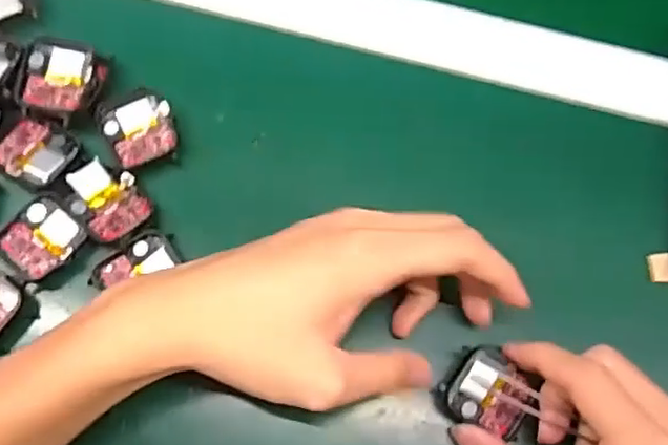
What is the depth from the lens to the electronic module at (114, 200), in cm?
34.5
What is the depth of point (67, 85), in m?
0.349
